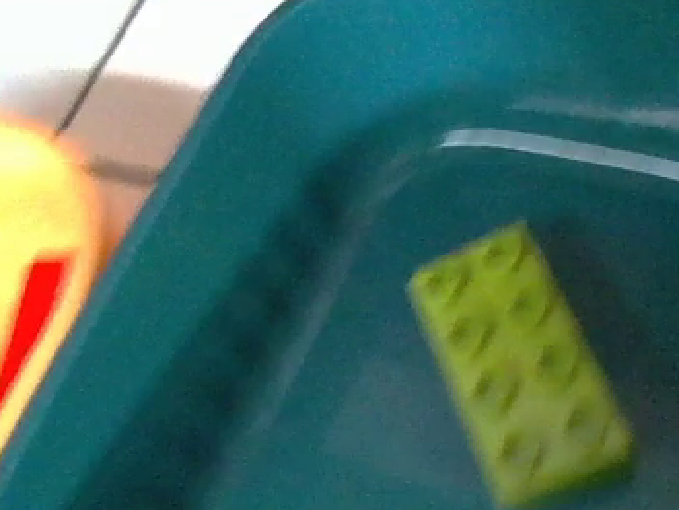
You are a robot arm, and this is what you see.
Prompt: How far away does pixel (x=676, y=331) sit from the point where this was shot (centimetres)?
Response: 19 cm

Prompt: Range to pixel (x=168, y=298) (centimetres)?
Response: 19 cm

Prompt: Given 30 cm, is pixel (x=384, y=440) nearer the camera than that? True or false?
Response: true

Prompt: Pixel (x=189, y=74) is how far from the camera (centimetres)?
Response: 30 cm

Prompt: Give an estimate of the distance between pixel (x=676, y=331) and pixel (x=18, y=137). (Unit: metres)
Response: 0.18 m

